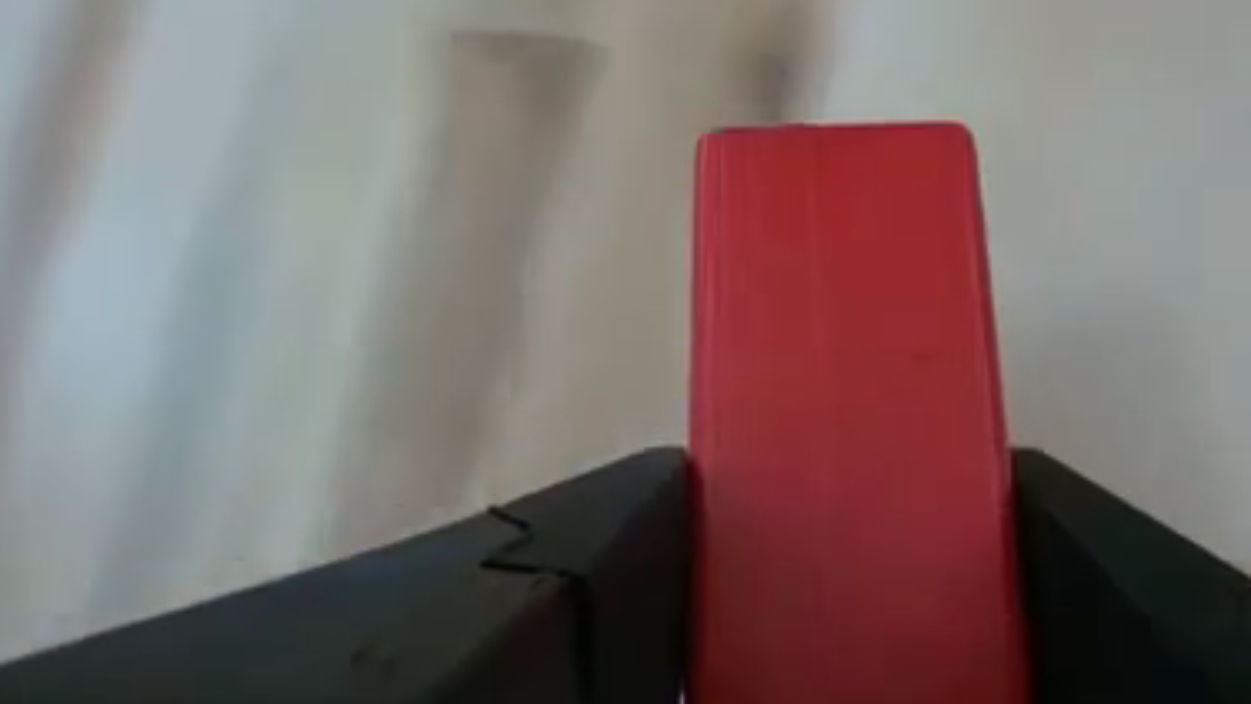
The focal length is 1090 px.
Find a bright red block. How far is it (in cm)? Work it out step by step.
Location: (845, 375)
Edge pixels: (690, 438), (1007, 433)
Size in pixels = √((1007 − 690)² + (438 − 433)²) = 317 px
Physical size ≈ 2.8 cm
Depth = focal length × physical size / size in pixels = 1090 × 2.8 / 317 = 9.6 cm
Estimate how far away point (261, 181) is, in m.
0.23
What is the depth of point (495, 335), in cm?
20.2
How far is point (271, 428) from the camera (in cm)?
21.8
